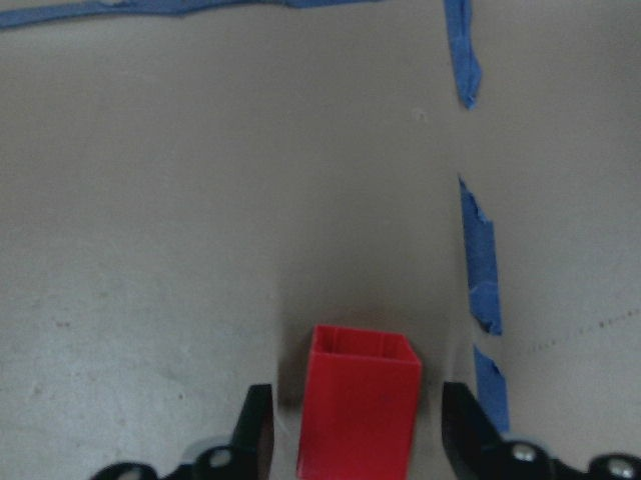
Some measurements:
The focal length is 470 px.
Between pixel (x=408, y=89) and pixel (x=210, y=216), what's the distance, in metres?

The distance is about 0.08 m.

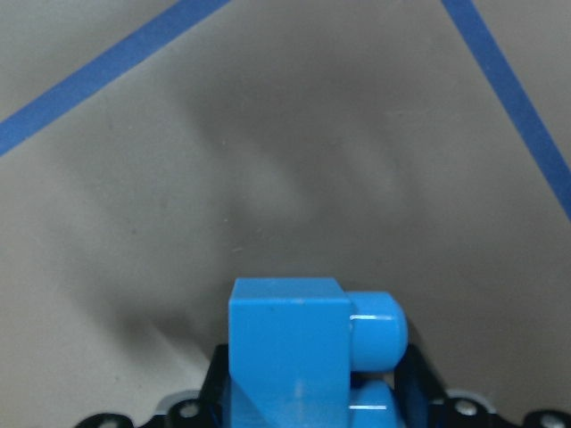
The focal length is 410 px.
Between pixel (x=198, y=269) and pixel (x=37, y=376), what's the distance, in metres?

The distance is about 0.07 m.

